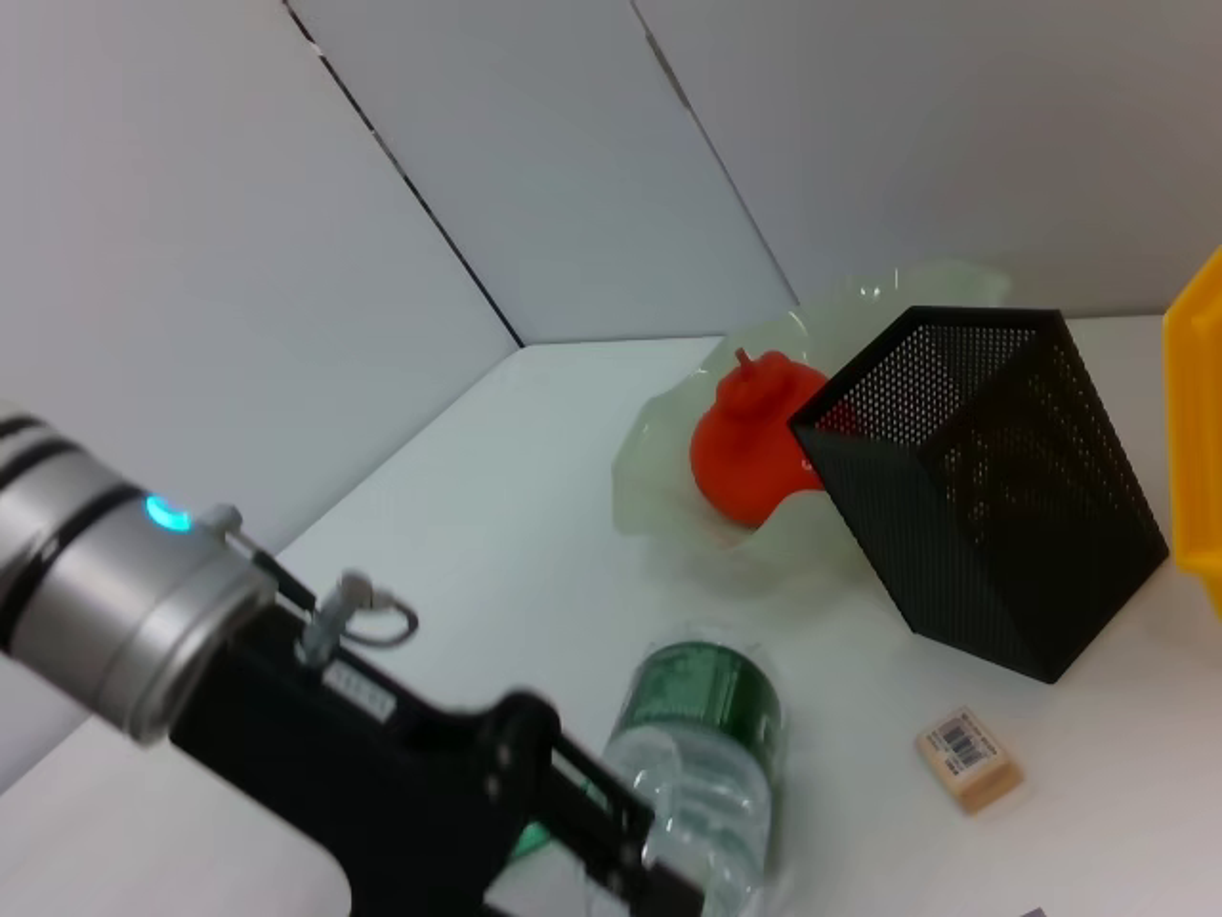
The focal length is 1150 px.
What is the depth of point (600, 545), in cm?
67.2
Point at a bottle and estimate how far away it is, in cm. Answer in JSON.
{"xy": [705, 772], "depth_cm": 38.4}
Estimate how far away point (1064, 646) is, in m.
0.404
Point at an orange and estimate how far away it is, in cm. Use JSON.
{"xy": [757, 442], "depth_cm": 56.8}
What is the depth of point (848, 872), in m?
0.387
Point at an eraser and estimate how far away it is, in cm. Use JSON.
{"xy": [969, 757], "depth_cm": 38.4}
